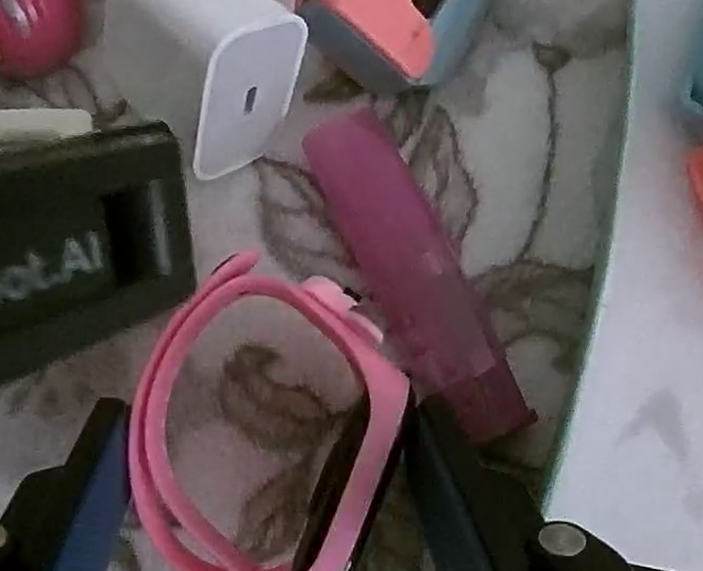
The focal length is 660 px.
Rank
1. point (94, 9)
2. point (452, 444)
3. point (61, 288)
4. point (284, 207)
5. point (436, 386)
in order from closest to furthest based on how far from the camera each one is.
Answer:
point (61, 288) → point (452, 444) → point (436, 386) → point (284, 207) → point (94, 9)

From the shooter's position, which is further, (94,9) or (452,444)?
(94,9)

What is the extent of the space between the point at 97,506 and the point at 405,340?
2.77 inches

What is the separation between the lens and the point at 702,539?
0.12 meters

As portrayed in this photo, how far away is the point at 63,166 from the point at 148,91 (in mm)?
82

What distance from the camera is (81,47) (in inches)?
6.69

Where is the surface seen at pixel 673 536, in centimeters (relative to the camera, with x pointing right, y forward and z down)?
(7.1, 12.3, 5.5)

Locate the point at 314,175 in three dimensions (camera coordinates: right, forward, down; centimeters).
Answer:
(-0.8, 14.9, -2.5)

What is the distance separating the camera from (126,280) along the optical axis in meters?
0.07

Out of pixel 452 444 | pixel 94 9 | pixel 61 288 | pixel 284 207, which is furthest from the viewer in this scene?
pixel 94 9

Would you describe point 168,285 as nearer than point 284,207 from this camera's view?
Yes

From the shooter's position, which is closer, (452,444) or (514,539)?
(514,539)

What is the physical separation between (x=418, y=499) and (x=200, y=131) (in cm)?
8.5

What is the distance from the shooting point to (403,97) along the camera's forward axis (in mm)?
156

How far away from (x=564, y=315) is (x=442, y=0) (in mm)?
77

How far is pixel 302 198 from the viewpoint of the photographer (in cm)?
15.2

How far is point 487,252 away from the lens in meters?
0.14

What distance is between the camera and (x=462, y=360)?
0.432ft

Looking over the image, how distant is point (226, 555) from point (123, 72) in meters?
0.11

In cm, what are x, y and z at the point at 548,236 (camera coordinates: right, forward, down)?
(4.5, 14.4, -1.1)

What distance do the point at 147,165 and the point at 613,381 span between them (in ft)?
0.35

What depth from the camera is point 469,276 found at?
14.4cm

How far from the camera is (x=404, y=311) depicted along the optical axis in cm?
13.5
